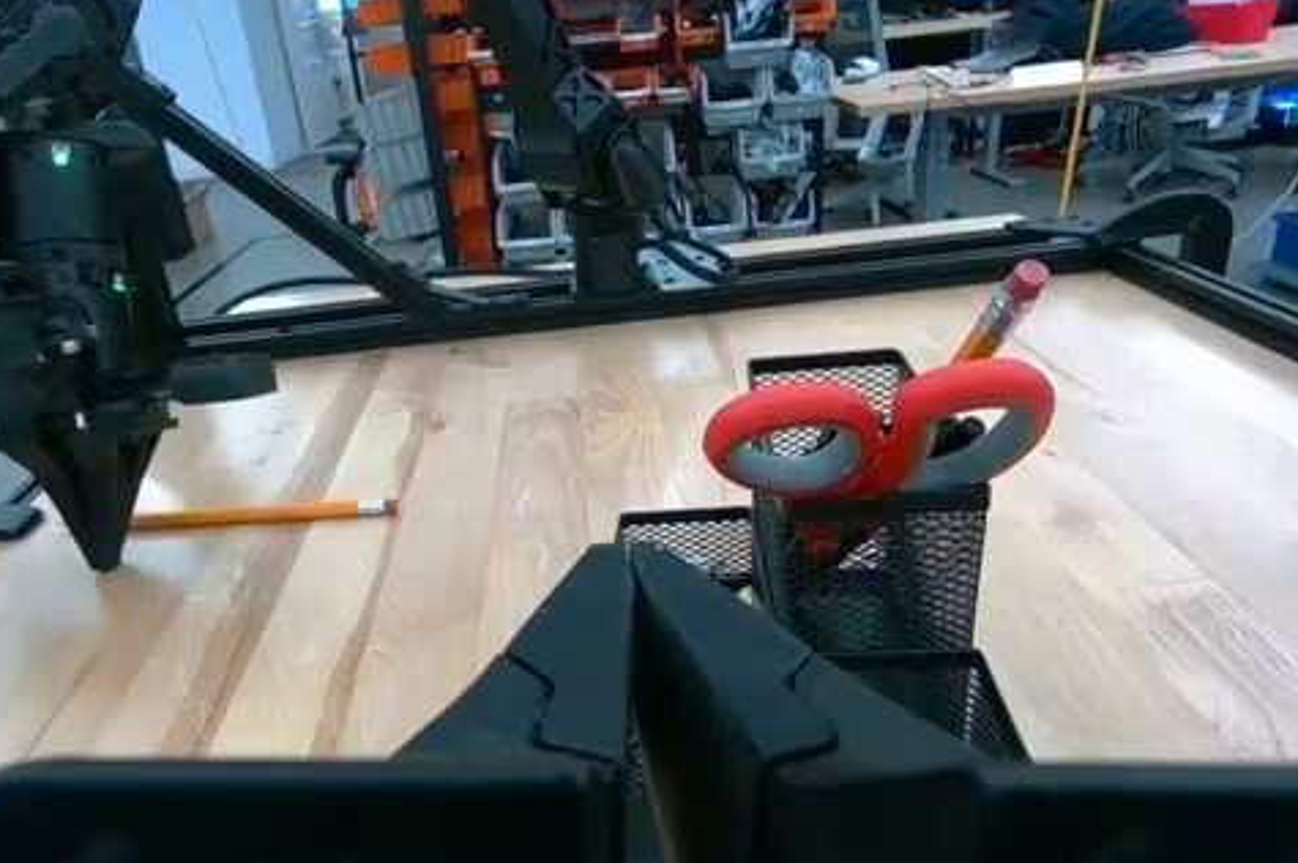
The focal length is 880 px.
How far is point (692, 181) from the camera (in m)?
2.233
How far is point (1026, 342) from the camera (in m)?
0.551
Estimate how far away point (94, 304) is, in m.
0.400
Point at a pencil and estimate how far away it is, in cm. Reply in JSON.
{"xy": [353, 506], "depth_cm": 46.0}
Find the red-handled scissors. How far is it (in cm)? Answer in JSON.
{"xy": [864, 462], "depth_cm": 21.0}
